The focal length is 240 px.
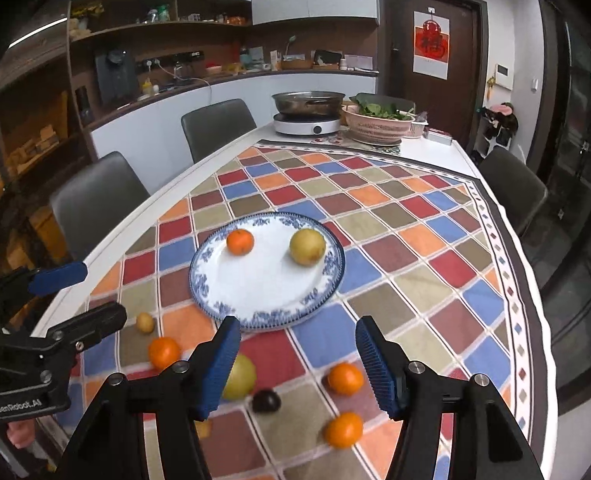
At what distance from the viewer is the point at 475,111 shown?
4.690ft

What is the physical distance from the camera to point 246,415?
0.181 meters

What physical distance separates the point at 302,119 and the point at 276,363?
749 millimetres

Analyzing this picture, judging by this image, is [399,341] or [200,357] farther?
[399,341]

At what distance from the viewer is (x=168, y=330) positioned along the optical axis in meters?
0.255

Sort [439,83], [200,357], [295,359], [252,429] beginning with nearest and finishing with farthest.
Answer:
[200,357] → [252,429] → [295,359] → [439,83]

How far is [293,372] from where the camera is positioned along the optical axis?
0.711ft

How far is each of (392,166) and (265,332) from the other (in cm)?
53.4

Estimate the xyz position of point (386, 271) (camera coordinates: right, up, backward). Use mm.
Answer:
(126, -42, -314)

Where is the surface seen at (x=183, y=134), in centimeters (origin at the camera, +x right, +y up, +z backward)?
(-59.9, 57.6, -109.5)

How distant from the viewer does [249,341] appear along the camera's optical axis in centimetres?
24.6

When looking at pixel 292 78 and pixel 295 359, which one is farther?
pixel 292 78

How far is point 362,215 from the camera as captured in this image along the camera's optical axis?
414 mm

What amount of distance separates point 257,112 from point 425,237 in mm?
1688

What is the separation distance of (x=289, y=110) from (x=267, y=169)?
0.322 m

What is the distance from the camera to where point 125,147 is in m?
0.804

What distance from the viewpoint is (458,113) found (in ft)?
5.326

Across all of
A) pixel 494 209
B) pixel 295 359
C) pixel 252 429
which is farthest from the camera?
pixel 494 209

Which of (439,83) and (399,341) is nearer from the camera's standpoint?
(399,341)

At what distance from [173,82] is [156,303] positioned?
1621 mm

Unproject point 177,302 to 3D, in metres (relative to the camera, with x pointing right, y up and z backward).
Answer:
(-0.161, -0.083, -0.288)

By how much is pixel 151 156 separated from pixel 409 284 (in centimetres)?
117.3

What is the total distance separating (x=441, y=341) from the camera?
22.5cm
